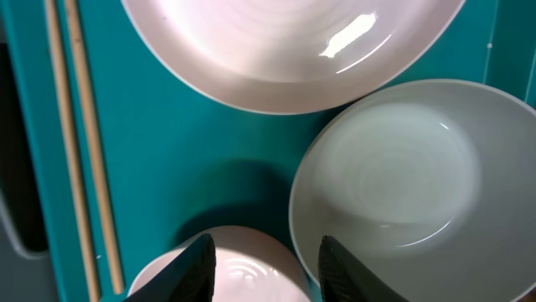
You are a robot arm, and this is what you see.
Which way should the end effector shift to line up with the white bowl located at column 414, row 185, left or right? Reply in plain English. That's right.
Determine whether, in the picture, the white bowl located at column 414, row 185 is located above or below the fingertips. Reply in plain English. In the picture, the white bowl located at column 414, row 185 is above the fingertips.
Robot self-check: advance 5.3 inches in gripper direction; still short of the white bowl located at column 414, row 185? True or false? False.
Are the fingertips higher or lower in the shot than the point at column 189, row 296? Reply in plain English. In the shot, the fingertips appear higher than the point at column 189, row 296.
